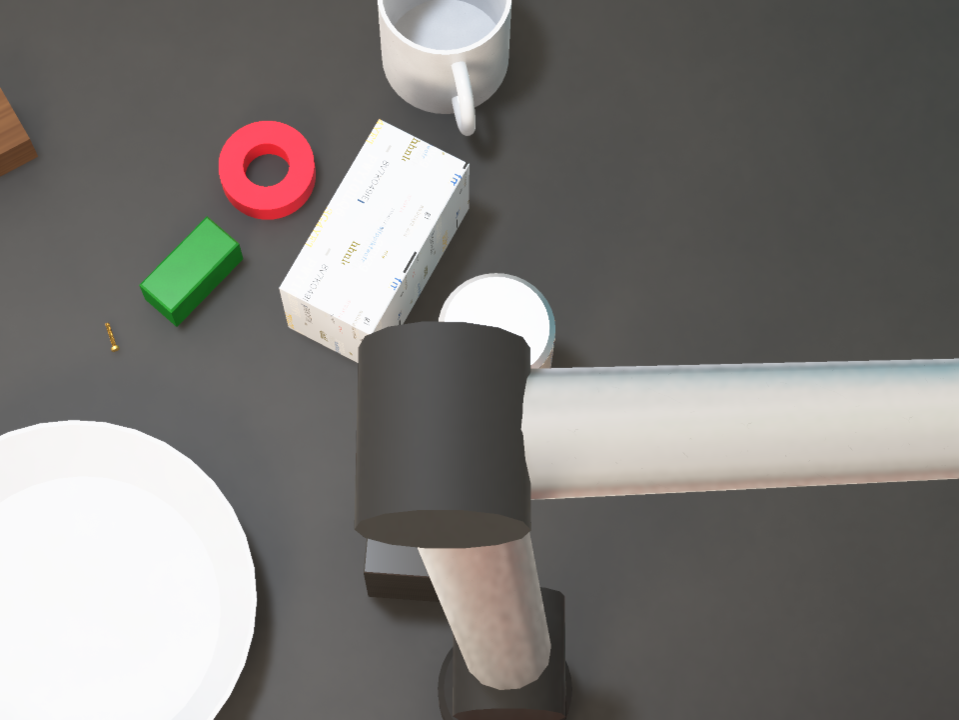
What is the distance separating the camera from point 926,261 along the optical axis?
1.521 m

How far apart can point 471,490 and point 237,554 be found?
0.655 metres

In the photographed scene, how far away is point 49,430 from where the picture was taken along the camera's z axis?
4.710 feet

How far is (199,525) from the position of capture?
1.449 meters

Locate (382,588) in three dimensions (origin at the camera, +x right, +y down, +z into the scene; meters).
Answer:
(-0.062, 0.146, 1.418)

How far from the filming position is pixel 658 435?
2.734 feet

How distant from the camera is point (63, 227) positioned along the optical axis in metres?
1.522

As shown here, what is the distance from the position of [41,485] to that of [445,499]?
73.4cm

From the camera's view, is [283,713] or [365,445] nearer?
[365,445]

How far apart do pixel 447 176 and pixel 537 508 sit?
0.744ft

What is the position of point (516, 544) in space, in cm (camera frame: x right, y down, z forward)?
(1.6, 7.8, 94.3)

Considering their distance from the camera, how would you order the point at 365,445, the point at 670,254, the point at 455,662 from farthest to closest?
1. the point at 670,254
2. the point at 455,662
3. the point at 365,445

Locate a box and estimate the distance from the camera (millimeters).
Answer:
(376, 241), 1434 millimeters

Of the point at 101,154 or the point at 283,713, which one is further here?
the point at 101,154

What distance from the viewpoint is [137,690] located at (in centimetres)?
142.5

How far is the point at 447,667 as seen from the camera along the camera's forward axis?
4.594 feet

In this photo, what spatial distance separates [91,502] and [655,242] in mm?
420

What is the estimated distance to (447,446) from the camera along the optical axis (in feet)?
2.595
